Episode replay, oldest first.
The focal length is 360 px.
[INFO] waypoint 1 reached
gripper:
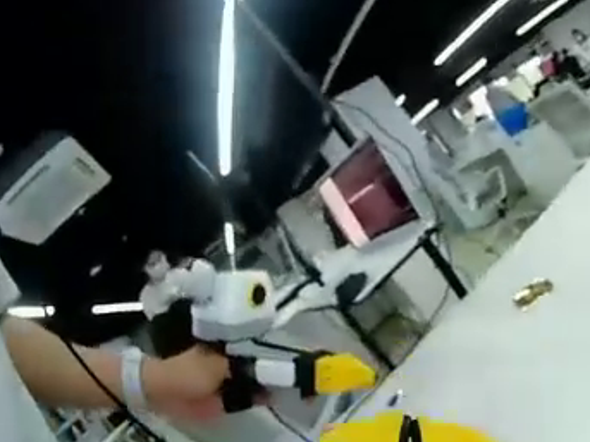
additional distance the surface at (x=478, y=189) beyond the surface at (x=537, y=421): 2.47 metres.
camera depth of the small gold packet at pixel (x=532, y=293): 0.43 metres.
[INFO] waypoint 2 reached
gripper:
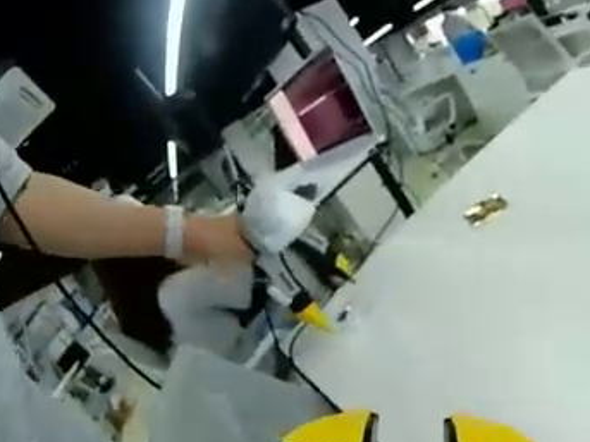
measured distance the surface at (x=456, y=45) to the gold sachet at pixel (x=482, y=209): 2.76 metres.
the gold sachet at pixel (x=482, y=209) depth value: 0.49 metres.
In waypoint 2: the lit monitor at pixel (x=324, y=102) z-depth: 0.81 metres.
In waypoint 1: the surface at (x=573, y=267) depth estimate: 0.40 metres.
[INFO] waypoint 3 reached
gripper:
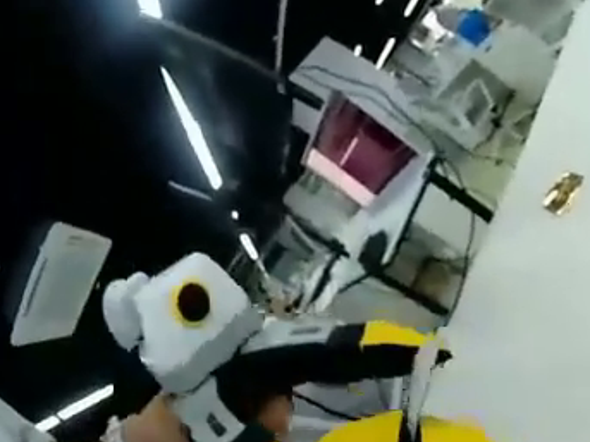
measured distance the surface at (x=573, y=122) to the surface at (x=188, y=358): 0.59 metres.
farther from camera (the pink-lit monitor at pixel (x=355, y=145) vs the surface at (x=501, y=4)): The surface at (x=501, y=4).
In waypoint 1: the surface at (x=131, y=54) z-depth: 2.15 metres.
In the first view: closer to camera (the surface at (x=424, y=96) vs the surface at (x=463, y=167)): The surface at (x=463, y=167).
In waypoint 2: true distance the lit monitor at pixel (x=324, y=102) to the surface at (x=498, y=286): 0.60 metres.
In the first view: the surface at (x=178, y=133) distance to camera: 3.32 metres.
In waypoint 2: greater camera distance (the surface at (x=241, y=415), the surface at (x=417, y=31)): The surface at (x=417, y=31).
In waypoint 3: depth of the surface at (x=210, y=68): 0.64 metres.
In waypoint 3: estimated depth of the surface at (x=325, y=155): 0.90 metres.
